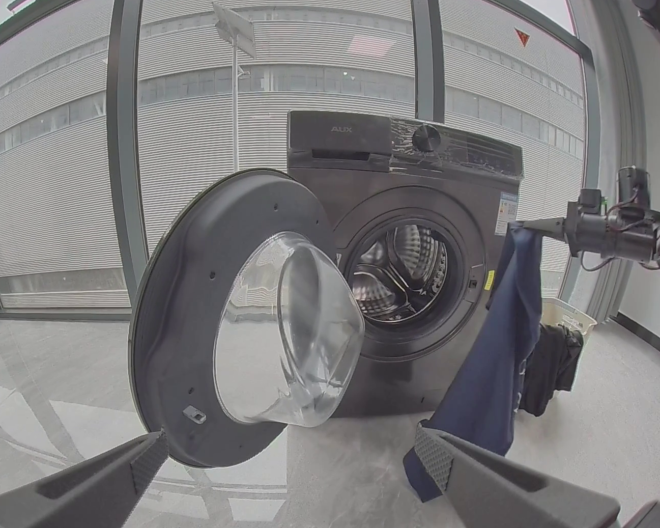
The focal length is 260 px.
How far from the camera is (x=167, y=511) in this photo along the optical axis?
37.0cm

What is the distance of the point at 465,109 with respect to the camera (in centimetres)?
126.0

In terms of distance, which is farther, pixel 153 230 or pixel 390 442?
pixel 153 230

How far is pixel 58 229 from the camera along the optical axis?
104.5 cm

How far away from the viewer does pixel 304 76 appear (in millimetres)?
1140

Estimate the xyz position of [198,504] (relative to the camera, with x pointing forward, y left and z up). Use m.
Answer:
(0.413, 0.291, -0.561)

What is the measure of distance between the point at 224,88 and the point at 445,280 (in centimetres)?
125.3

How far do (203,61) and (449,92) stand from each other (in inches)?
47.85

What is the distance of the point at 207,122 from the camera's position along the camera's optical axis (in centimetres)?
112.3

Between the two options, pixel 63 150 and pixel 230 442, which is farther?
pixel 63 150

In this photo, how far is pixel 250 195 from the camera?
0.281 m

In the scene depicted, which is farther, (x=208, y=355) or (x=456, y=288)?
(x=456, y=288)

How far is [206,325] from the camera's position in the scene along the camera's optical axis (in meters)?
0.240

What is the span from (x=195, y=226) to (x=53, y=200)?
164.9 centimetres

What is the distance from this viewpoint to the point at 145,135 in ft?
3.539

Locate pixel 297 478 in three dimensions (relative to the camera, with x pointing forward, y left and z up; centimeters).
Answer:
(53.6, 6.6, -54.1)

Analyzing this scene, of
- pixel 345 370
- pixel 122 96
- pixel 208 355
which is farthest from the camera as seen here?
pixel 122 96

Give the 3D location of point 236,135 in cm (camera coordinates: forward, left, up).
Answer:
(116.4, 42.3, 62.5)

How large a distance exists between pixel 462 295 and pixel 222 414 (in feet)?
2.122

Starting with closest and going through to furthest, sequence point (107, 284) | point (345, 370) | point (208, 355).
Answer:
point (208, 355), point (345, 370), point (107, 284)

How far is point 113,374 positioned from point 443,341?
122.1 cm

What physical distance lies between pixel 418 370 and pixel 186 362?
0.683 meters

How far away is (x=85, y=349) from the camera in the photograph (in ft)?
2.962
